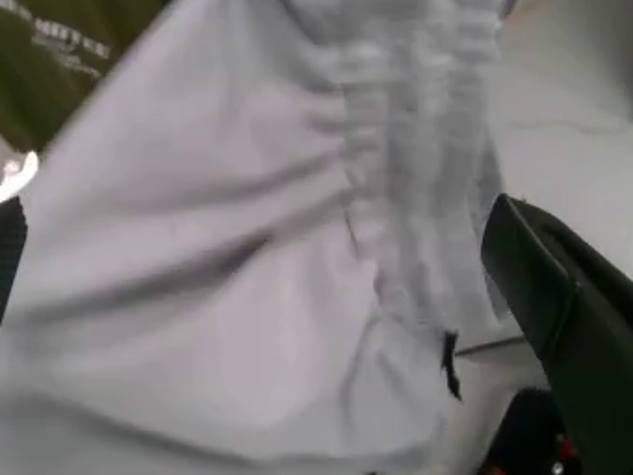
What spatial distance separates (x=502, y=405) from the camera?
89.0 cm

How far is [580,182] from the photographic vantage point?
1329mm

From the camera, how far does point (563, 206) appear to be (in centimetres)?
129.9

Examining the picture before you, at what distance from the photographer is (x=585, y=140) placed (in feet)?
4.52

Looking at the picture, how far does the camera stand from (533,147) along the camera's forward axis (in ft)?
4.54

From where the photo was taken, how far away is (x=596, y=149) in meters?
1.36

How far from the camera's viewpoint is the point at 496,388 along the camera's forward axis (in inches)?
35.48
